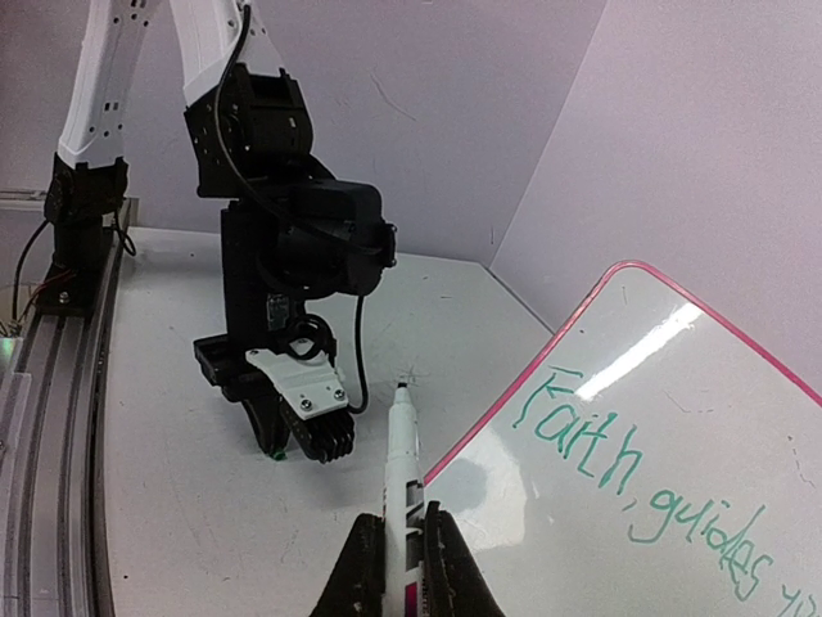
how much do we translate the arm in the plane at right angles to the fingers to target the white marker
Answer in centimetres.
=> Left by 0.2 cm and up by 0.9 cm.
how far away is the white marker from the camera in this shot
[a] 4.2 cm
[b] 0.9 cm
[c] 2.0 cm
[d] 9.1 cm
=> [d]
